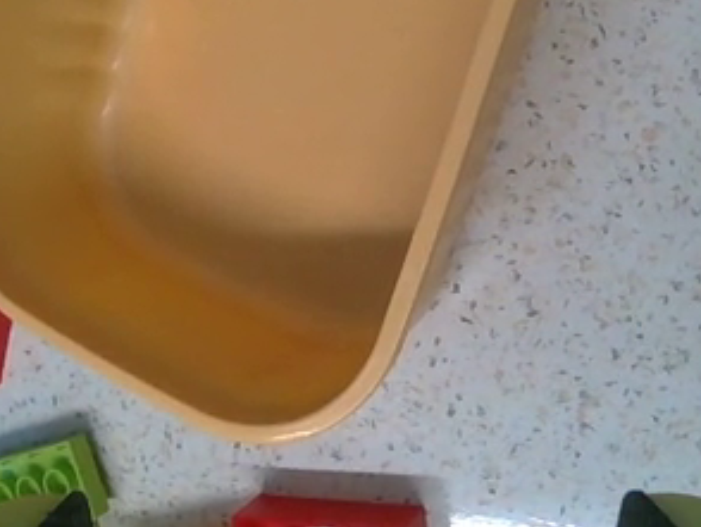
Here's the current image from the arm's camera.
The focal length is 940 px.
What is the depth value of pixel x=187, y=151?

0.320 m

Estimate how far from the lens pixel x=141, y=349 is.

0.281 m

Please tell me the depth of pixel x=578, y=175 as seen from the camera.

0.266 m

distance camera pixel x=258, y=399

0.264 m

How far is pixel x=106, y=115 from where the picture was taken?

0.325 m

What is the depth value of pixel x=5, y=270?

0.292 m

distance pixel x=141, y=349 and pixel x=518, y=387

0.114 m

